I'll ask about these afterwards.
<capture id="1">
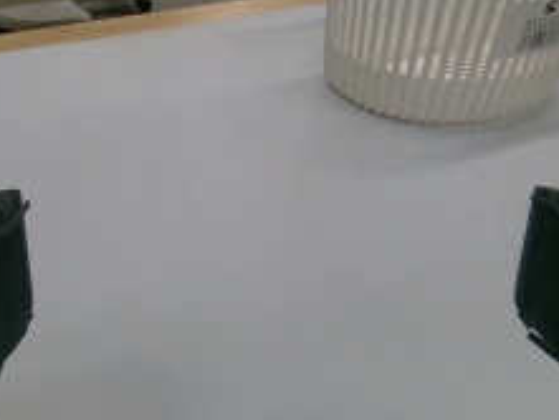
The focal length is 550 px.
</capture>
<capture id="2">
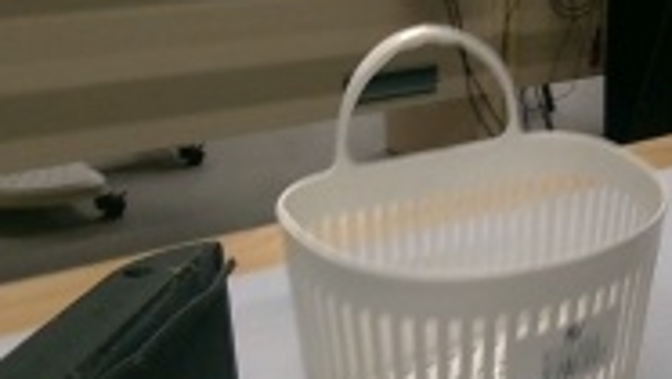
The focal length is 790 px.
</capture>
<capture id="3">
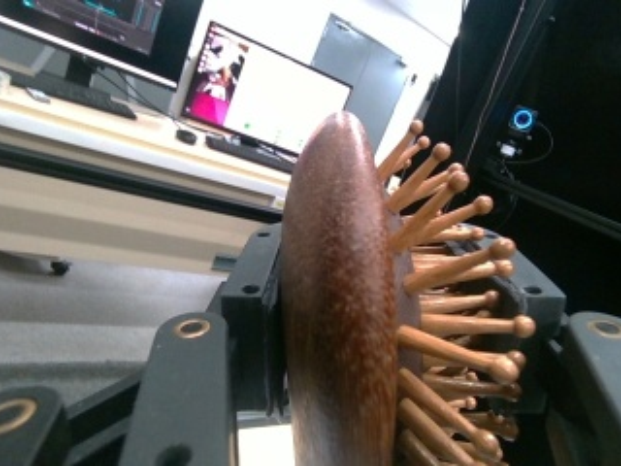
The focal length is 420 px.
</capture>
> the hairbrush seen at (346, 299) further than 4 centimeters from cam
yes
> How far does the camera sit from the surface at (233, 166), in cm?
141.4 centimeters
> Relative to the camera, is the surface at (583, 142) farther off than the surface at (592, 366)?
yes
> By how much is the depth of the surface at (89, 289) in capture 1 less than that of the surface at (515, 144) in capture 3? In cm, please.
115.8 centimeters
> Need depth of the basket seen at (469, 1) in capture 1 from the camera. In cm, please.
27.3 centimeters
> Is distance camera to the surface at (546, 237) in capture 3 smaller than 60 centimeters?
no
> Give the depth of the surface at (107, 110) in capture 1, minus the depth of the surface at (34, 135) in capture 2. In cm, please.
-113.0 centimeters
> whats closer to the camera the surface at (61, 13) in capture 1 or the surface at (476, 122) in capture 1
the surface at (476, 122) in capture 1
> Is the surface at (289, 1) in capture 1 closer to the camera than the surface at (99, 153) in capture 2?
yes
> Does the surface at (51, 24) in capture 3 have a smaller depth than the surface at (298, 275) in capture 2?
no
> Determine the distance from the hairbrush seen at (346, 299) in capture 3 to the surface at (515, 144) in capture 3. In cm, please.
150.0 centimeters
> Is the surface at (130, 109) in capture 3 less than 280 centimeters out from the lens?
yes
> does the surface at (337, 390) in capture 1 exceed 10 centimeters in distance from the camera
yes
